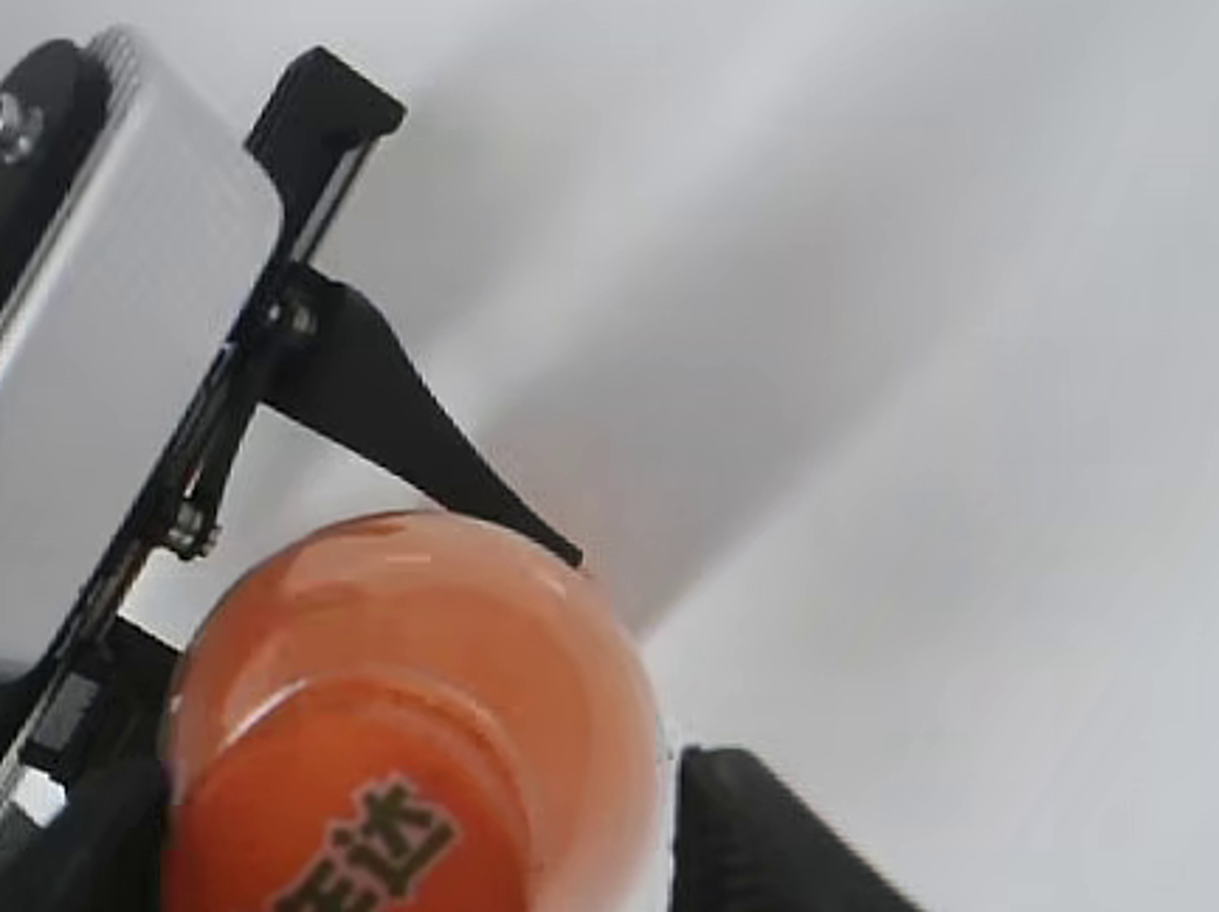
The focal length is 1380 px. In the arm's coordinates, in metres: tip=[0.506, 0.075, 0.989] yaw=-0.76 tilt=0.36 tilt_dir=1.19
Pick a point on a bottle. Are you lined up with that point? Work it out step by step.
Bottle: pixel (415, 736)
Spot straight below the gripper: (424, 861)
Error right in the image ≈ 0.001 m
Error up in the image ≈ 0.013 m
Image right, in the arm's axes = (cos(yaw), sin(yaw)) = (cos(-0.76), sin(-0.76)) = (0.725, -0.689)
Image up, in the arm's axes = (-sin(yaw), cos(yaw)) = (0.689, 0.725)
Move = error right × image right + error up × image up = 0.001 × (0.725, -0.689) + 0.013 × (0.689, 0.725) = (0.010, 0.009) m
Goal = tip + move = (0.506, 0.075) + (0.010, 0.009) = (0.516, 0.084) m
Distance to move = √(0.010² + 0.009²) = 0.013 m
Lined up (within 0.02 m)? 0.013 < 0.02, so yes
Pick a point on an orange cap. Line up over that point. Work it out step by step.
Orange cap: pixel (347, 893)
Spot straight below the gripper: (424, 861)
Error right in the image ≈ -0.003 m
Error up in the image ≈ 0.002 m
Image right, in the arm's axes = (cos(yaw), sin(yaw)) = (cos(-0.76), sin(-0.76)) = (0.725, -0.689)
Image up, in the arm's axes = (-sin(yaw), cos(yaw)) = (0.689, 0.725)
Move = error right × image right + error up × image up = -0.003 × (0.725, -0.689) + 0.002 × (0.689, 0.725) = (-0.001, 0.004) m
Goal = tip + move = (0.506, 0.075) + (-0.001, 0.004) = (0.505, 0.079) m
Distance to move = √((-0.001)² + 0.004²) = 0.004 m
Lined up already (within 0.02 m)? 0.004 < 0.02, so yes
